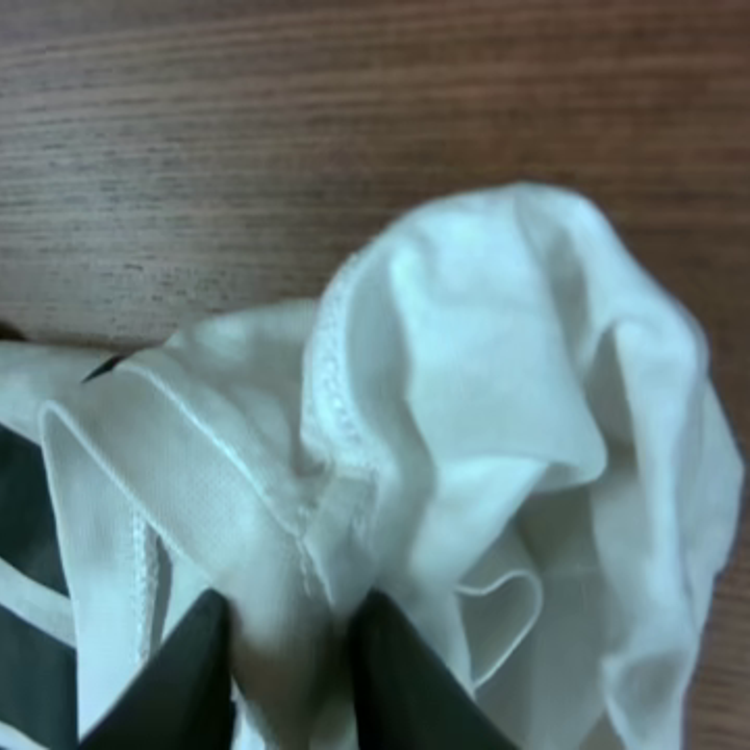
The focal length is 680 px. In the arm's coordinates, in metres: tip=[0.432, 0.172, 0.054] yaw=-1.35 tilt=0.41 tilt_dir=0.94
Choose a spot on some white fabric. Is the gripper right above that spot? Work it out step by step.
White fabric: at (440, 438)
Where the gripper would land: (304, 621)
Gap right in the image ≈ 0.017 m
Gap up in the image ≈ 0.026 m
Image right, in the arm's axes = (cos(yaw), sin(yaw)) = (cos(-1.35), sin(-1.35)) = (0.219, -0.976)
Image up, in the arm's axes = (-sin(yaw), cos(yaw)) = (0.976, 0.219)
Move = gap right · image right + gap up · image up = 0.017 · (0.219, -0.976) + 0.026 · (0.976, 0.219) = (0.029, -0.011) m
New position = tip + move = (0.432, 0.172) + (0.029, -0.011) = (0.461, 0.161) m
Length of the move = √(0.029² + (-0.011)²) = 0.031 m
Lined up (within 0.02 m)? 0.031 ≥ 0.02, so no
